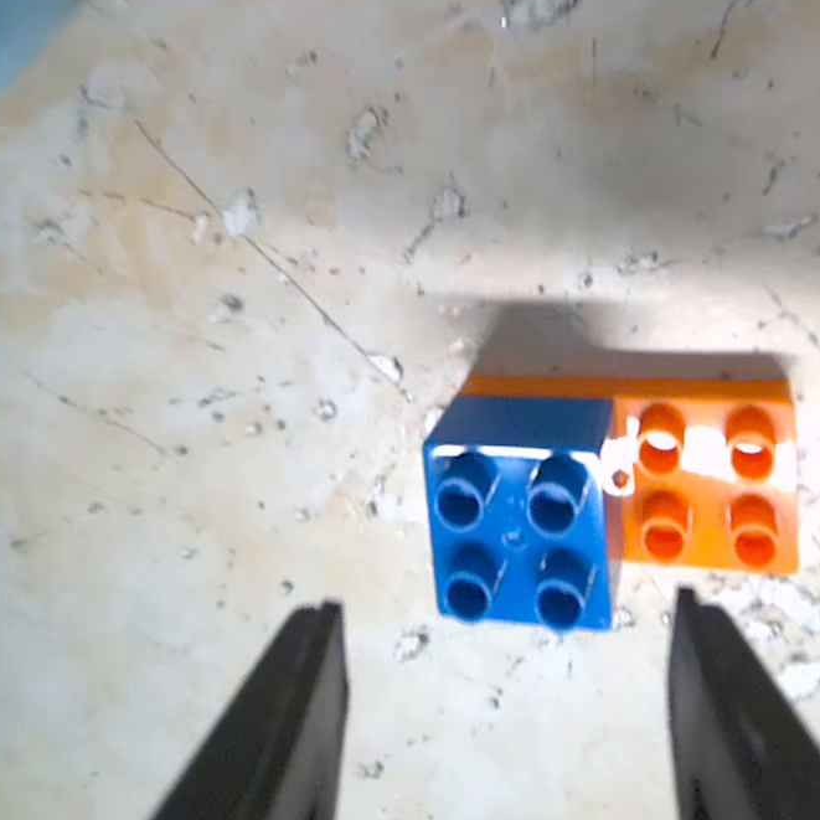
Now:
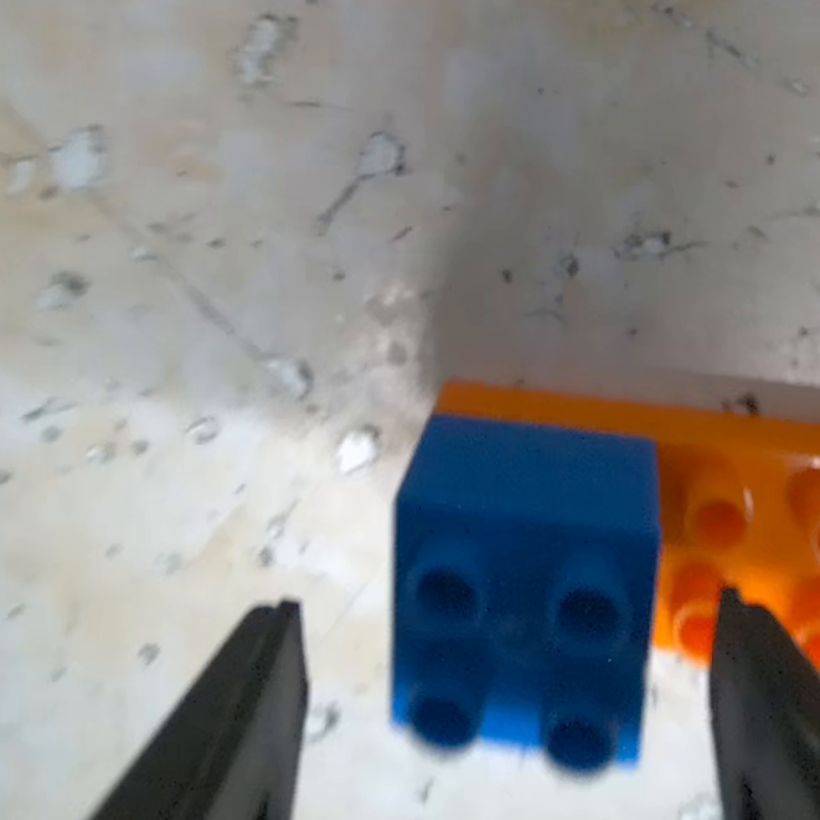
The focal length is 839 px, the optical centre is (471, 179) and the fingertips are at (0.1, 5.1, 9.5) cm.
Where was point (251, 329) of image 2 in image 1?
[359, 334]
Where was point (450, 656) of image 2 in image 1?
[470, 555]
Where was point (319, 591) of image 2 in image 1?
[412, 534]
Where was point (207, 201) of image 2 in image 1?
[327, 241]
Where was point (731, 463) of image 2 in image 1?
[684, 413]
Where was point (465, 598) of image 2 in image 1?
[472, 506]
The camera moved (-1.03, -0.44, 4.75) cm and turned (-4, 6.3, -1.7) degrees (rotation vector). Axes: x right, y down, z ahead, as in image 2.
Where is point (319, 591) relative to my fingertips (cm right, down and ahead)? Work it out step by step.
In image 1: (412, 534)
Lens distortion: small
Corrected for the turn = (412, 534) rotated by (4, -6.3, 1.7) degrees = (311, 468)
Disparity in y = 468 - 591 = -123 px
Pixels from centre = 468 - 179 = 289 px
Depth = (focal length * move down - pixels from centre * move ahead) / disparity = (839 * (-0.44) - 289 * 4.75) / (-123) = (-369.16 - 1372.75) / (-123) = -1741.91 / (-123) = 14.2 cm
Right of the camera ~ -2.6 cm
Down from the camera ~ 6.5 cm
Offset = (right, down, depth) - fingertips = (-2.6, 6.5, 14.2) - (0.1, 5.1, 9.5) = (-2.7, 1.4, 4.7) cm
If I closed now, would that point be between the fingertips? no
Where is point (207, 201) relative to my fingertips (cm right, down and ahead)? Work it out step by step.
In image 1: (327, 241)
Lens distortion: small, but non-square pixels can throw off triangulation
Depth by eye ~ 12.7 cm
Right of the camera = (x - centre x) * depth / focal length = (207 - 471) * 12.7 / 839 = -4.0 cm
Down from the camera = (y - centre y) * depth / focal length = (201 - 179) * 12.7 / 839 = 0.3 cm
Offset = (right, down, depth) - fingertips = (-4.0, 0.3, 12.7) - (0.1, 5.1, 9.5) = (-4.1, -4.8, 3.2) cm
If I closed now, would that point be between the fingertips? no
